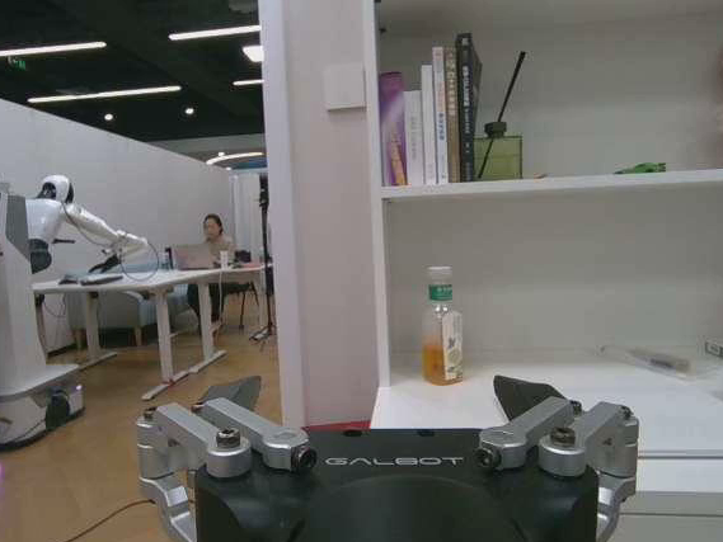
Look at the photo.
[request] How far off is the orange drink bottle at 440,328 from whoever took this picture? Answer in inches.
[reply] 33.8 in
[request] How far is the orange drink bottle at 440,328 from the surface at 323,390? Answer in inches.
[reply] 15.7 in
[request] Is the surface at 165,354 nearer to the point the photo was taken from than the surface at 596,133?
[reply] No
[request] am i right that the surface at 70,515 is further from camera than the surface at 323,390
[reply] Yes
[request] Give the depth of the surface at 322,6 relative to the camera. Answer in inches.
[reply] 42.0 in
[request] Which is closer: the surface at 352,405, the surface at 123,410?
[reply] The surface at 352,405
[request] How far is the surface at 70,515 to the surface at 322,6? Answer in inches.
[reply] 77.8 in
